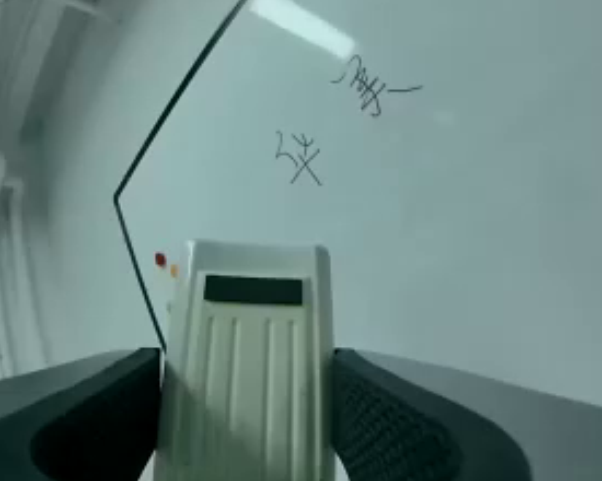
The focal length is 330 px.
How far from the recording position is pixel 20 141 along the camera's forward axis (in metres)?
1.916

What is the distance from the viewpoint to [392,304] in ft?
1.232

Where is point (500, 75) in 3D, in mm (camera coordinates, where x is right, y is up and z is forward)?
(199, 153, 279)

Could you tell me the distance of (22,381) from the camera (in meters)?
0.056

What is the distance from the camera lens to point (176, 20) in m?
1.075

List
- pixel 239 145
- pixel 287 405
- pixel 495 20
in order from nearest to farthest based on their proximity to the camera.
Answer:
pixel 287 405, pixel 495 20, pixel 239 145

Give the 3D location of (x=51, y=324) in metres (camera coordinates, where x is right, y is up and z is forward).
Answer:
(-1.462, -0.559, 1.664)

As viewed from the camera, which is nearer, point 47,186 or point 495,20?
point 495,20

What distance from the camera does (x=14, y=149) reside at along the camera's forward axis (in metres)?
1.867

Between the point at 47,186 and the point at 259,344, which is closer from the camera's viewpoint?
the point at 259,344

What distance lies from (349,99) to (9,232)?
2.273 metres

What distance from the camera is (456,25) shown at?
29.0cm

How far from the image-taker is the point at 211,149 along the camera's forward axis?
1.716 ft

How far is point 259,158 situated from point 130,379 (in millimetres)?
419

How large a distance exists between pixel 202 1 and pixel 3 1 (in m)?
1.355

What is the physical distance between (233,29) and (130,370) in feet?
1.792

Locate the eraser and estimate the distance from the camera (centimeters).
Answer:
[244, 307], 9.6 centimeters

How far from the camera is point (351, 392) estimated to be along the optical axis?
8.9cm
